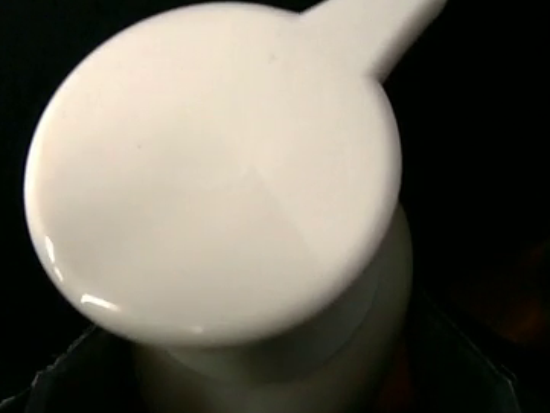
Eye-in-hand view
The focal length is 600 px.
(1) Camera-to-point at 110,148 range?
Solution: 81 mm
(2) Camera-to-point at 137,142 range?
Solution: 81 mm
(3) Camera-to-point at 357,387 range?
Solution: 111 mm
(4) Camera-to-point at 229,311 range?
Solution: 72 mm
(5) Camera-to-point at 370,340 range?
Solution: 112 mm
